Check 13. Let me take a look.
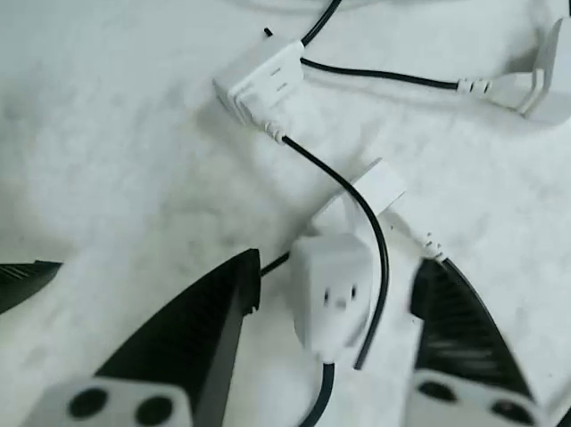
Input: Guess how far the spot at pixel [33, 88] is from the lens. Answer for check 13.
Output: 29.7 cm.
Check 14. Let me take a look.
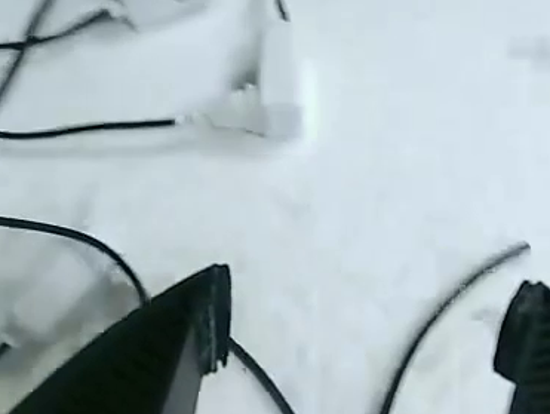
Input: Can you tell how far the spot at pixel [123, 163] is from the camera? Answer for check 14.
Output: 31.7 cm.
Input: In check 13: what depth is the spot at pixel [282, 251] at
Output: 21.9 cm.
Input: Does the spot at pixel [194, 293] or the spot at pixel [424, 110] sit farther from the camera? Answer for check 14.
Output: The spot at pixel [424, 110].
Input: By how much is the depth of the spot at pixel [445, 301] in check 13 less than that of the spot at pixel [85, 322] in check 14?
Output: 17.4 cm.
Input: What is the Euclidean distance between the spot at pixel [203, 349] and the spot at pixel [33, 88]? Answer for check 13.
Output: 28.9 cm.
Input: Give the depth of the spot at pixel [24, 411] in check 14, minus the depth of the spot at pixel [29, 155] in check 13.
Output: -18.3 cm.
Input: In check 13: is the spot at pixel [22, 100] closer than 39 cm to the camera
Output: Yes.
